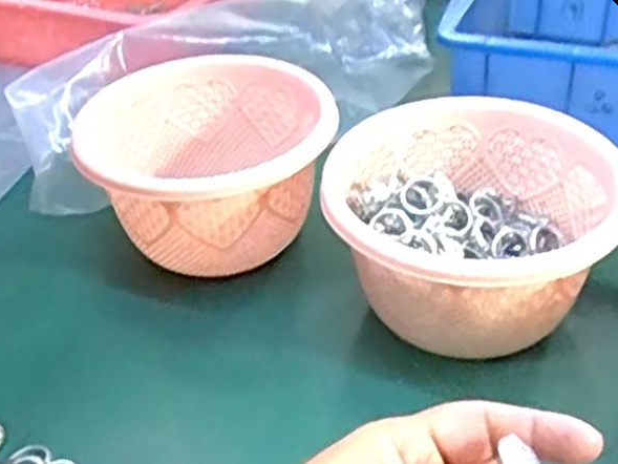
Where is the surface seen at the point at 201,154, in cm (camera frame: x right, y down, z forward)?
(-7.3, -5.2, 54.5)

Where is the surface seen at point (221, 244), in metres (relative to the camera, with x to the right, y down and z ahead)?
(-0.049, 0.007, 0.450)

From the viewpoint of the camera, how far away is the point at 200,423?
39.6 centimetres

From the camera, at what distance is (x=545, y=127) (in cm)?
44.5

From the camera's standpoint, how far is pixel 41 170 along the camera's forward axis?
0.522 m

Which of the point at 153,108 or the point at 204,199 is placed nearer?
the point at 204,199

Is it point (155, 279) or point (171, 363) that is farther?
point (155, 279)

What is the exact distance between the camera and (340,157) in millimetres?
430

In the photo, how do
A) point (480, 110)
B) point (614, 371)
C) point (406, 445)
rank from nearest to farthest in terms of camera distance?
point (406, 445) < point (614, 371) < point (480, 110)

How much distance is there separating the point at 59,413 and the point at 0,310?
0.099 m

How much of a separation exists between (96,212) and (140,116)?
7.3 centimetres

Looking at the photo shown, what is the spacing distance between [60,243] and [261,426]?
8.26 inches

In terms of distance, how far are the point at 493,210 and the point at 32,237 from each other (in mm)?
297

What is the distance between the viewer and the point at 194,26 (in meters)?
0.550

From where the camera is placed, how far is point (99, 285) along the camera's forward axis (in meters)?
0.484

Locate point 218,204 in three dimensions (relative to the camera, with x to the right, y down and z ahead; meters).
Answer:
(-0.048, -0.015, 0.423)

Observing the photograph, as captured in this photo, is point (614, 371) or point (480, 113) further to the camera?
point (480, 113)

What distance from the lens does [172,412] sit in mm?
405

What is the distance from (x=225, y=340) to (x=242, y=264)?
5.3cm

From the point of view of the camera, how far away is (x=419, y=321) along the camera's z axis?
1.271 feet

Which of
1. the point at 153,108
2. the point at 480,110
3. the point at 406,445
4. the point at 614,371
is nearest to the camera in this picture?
the point at 406,445

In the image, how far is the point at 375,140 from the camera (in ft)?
1.486

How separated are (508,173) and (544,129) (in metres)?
0.034
